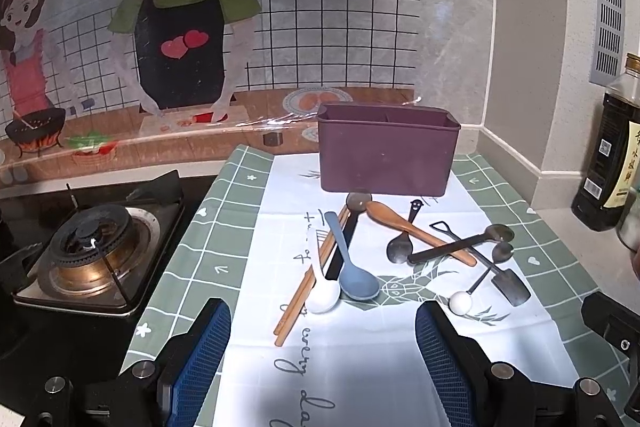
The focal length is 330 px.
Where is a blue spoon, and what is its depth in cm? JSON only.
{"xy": [360, 285], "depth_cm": 30.1}
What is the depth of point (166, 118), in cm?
52.0
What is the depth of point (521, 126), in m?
0.437
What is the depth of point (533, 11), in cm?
34.0
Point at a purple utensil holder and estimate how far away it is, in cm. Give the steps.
Position in the image: (375, 148)
Edges: (319, 145), (453, 152)
Apparent size = √((453 - 319)² + (152 - 145)²) = 134 px
Physical size ≈ 17.8 cm
Depth = focal length × physical size / apparent size = 330 × 17.8 / 134 = 43.8 cm
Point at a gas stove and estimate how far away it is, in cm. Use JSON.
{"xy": [43, 285], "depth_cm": 27.6}
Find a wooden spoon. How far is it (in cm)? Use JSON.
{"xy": [384, 215], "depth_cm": 38.2}
